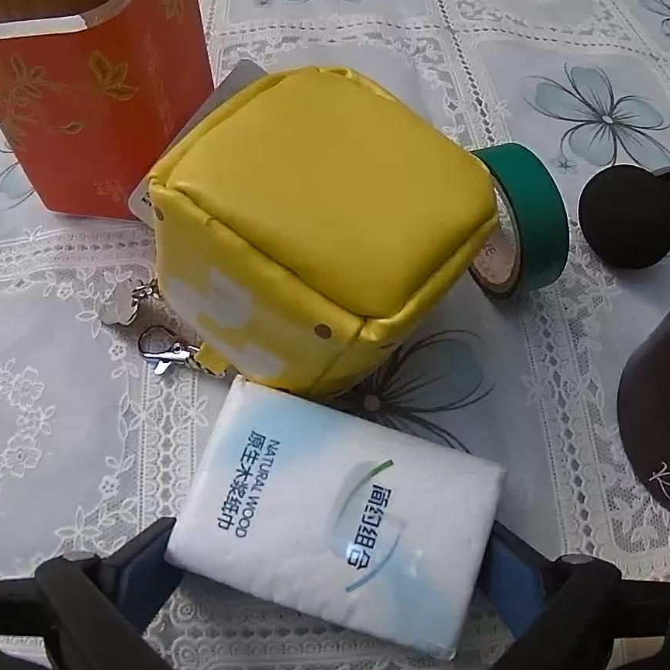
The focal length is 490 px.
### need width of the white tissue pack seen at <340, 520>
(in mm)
45mm

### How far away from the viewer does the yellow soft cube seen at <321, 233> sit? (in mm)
86mm

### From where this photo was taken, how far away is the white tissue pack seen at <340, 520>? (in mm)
104mm

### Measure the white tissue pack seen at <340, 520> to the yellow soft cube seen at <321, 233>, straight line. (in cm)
6.0cm

